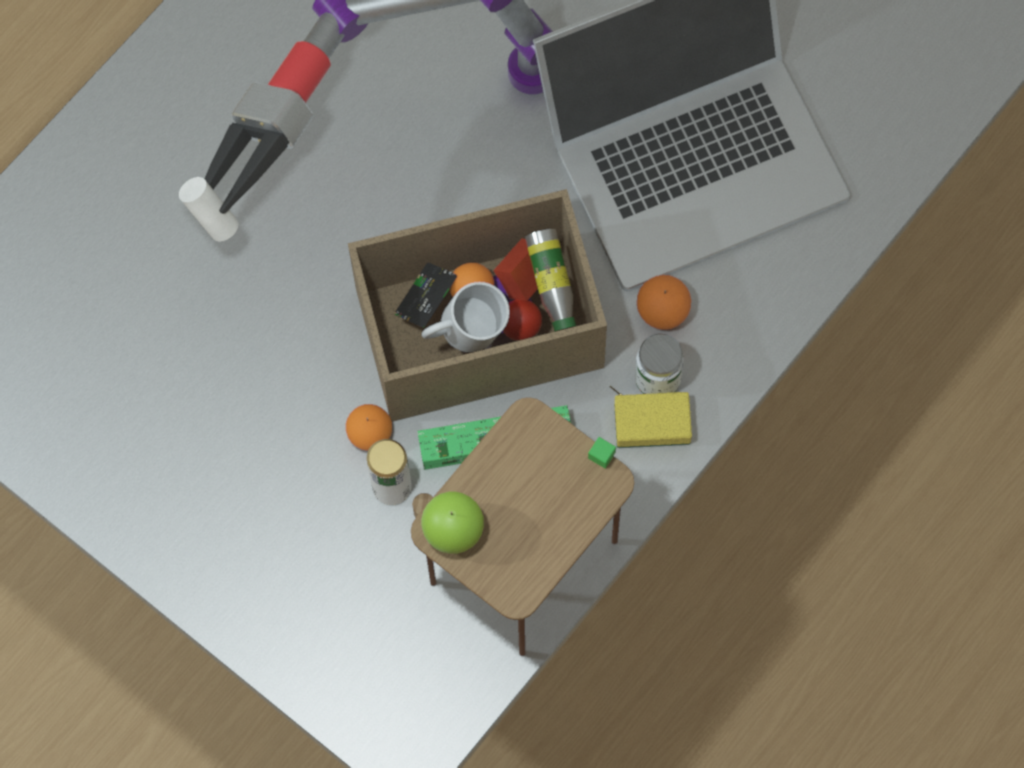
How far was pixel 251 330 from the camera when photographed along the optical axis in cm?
385.3

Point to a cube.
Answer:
[602,452]

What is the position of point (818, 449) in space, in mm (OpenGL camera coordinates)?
(497, -106, -4556)

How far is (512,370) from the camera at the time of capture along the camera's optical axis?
3738 millimetres

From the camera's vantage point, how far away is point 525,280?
3.755m

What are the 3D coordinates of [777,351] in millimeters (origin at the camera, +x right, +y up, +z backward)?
(362, 44, -3834)

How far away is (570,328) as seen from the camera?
366.8cm

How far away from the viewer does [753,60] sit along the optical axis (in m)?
3.941

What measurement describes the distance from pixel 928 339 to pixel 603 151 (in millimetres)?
925

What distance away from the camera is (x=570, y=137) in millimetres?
3913

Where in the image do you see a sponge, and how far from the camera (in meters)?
(652,420), 3.768 meters

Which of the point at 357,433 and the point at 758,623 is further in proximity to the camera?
the point at 758,623

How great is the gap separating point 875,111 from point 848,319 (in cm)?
73.5

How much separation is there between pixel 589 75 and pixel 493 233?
260 mm

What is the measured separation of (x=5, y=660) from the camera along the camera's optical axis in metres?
4.457

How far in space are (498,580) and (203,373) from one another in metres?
0.606

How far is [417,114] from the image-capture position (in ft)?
12.973

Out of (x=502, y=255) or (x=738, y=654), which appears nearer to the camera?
(x=502, y=255)
